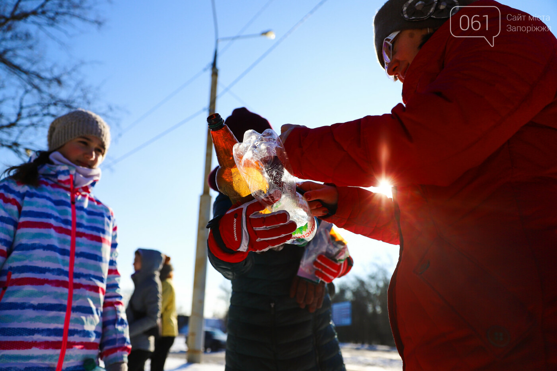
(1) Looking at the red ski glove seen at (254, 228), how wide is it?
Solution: 0.12 m
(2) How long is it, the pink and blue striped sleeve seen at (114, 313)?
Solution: 0.46 m
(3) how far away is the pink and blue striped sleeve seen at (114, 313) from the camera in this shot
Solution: 1.46 m
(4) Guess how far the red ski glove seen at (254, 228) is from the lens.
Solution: 1.08 m
